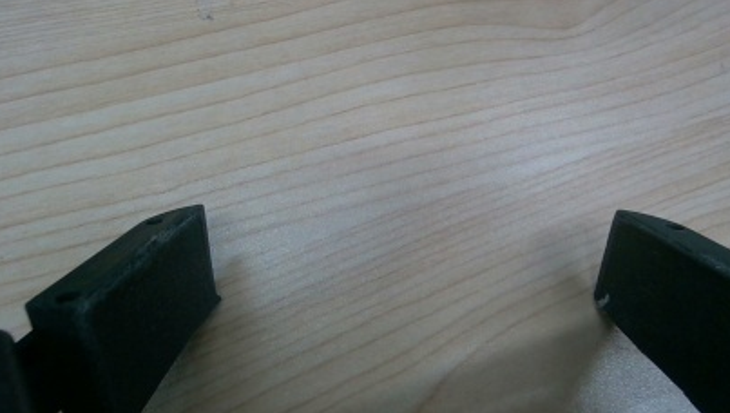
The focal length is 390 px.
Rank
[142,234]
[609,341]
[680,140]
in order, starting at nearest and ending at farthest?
1. [142,234]
2. [609,341]
3. [680,140]

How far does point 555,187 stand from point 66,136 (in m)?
0.14

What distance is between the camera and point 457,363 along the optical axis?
0.09m

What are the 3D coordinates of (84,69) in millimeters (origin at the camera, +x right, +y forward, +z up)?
(-89, 124, 43)

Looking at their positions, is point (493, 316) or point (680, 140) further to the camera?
point (680, 140)

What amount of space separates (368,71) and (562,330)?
0.304 ft

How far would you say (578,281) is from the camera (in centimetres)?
9.8

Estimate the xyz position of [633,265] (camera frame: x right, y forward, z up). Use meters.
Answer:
(0.052, 0.075, -0.011)

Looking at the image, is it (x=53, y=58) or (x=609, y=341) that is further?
(x=53, y=58)

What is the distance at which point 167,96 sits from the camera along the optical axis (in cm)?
12.1

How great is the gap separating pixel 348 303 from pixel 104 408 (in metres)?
0.05

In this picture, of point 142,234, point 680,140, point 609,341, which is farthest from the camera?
point 680,140

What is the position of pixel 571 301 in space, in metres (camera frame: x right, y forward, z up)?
(0.051, 0.096, -0.023)

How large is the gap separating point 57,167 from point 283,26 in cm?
8.1

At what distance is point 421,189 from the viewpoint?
0.357 ft

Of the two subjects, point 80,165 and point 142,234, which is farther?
point 80,165

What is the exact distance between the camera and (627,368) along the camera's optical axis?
0.293 feet

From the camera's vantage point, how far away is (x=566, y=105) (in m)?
0.12

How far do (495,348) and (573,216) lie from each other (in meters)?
0.04

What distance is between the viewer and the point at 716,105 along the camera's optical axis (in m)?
0.12

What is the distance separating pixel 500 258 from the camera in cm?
10.1

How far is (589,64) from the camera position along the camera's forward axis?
12.9 centimetres

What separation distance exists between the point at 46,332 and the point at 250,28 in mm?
113
